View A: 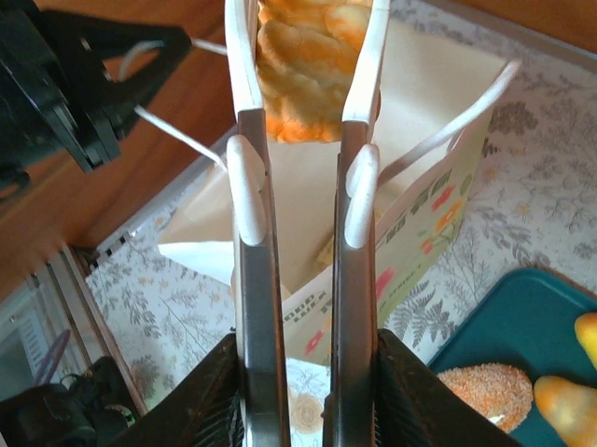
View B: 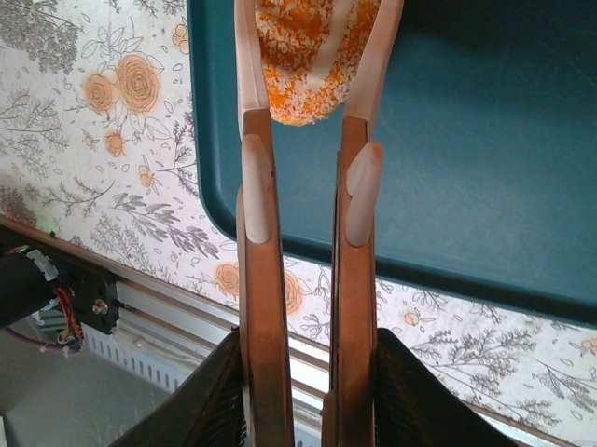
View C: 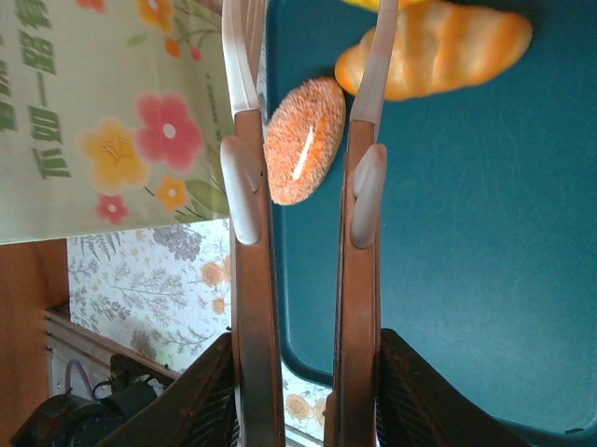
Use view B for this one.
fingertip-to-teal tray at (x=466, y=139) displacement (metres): right by 0.081, then up by 0.029, then forward by 0.109
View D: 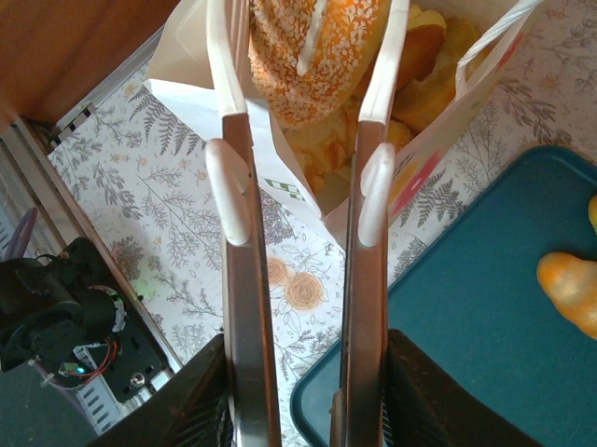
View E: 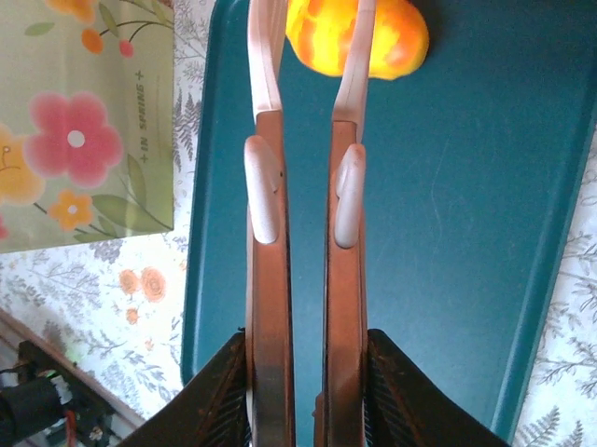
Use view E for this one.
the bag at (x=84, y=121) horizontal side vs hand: left
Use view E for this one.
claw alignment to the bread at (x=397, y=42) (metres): right by 0.053, then up by 0.073
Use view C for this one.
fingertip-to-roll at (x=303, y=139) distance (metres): 0.213
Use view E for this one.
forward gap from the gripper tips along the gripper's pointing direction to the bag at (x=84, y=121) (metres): 0.203
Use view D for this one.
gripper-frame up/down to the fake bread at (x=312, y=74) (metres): up by 0.061
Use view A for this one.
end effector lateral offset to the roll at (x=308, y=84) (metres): right by 0.001
